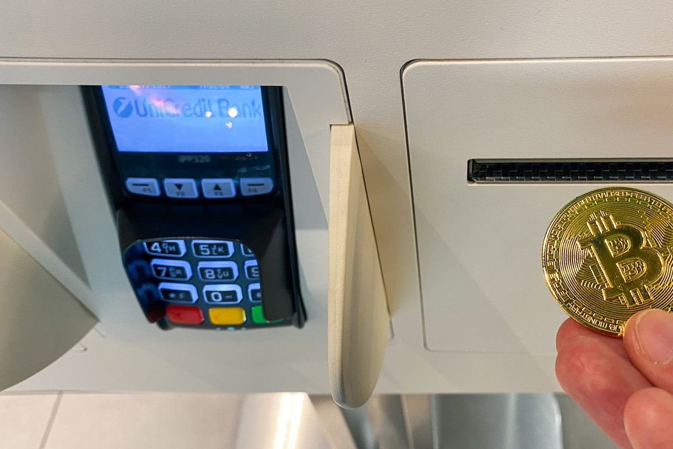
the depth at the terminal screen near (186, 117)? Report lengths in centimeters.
Around 27.9 cm.
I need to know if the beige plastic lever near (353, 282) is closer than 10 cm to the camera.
no
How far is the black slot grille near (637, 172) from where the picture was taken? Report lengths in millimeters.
Its depth is about 263 mm.
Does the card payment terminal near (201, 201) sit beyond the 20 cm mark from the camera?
yes
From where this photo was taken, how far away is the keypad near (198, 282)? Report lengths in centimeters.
Roughly 31.7 cm from the viewpoint.
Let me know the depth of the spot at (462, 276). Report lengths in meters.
I'd say 0.298 m.
